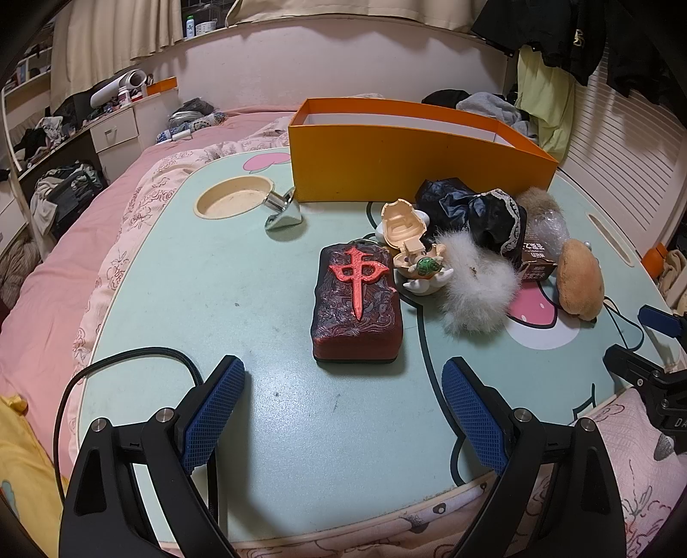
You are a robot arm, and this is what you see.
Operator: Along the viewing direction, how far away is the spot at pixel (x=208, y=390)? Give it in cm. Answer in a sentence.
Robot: The camera sees the spot at pixel (x=208, y=390) at a depth of 8.2 centimeters.
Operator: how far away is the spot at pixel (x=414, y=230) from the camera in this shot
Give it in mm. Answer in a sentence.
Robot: The spot at pixel (x=414, y=230) is at a depth of 163 millimeters.
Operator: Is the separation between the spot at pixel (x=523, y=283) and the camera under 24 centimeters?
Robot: Yes
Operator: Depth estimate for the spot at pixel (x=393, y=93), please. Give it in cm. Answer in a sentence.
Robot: From the lens, the spot at pixel (x=393, y=93) is about 107.2 centimeters away.
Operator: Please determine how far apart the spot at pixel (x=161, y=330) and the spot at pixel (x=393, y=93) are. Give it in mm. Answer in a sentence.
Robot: The spot at pixel (x=161, y=330) and the spot at pixel (x=393, y=93) sit about 1440 millimeters from each other.
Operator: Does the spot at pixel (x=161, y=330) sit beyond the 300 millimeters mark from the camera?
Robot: No
